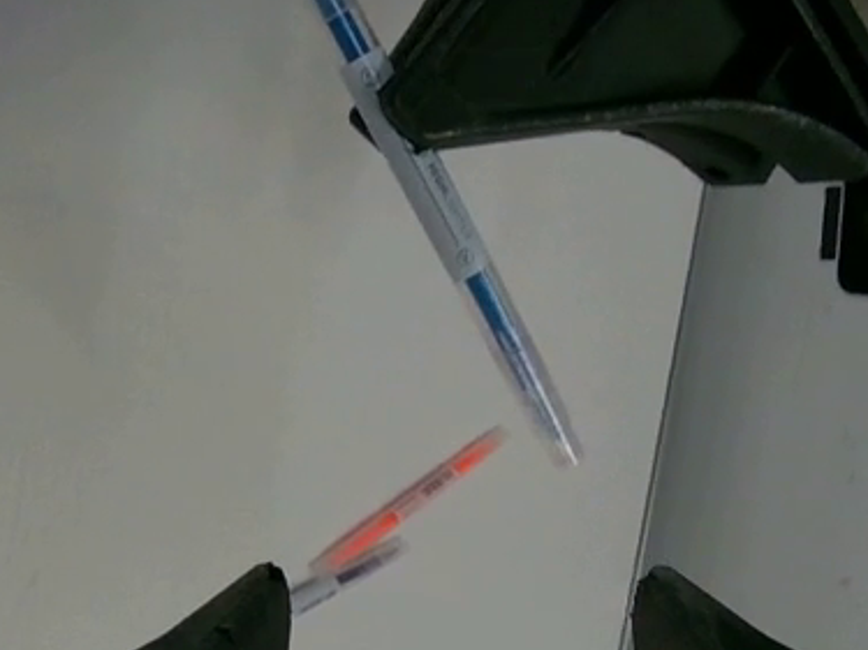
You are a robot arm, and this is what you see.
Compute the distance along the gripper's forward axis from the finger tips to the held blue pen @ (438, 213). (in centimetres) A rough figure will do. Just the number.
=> 8
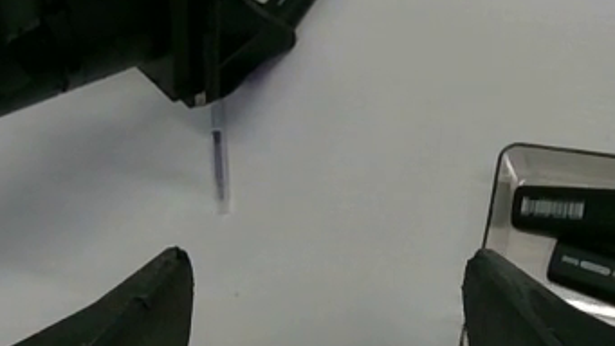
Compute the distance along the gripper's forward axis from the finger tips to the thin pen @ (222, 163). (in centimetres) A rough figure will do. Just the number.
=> 22
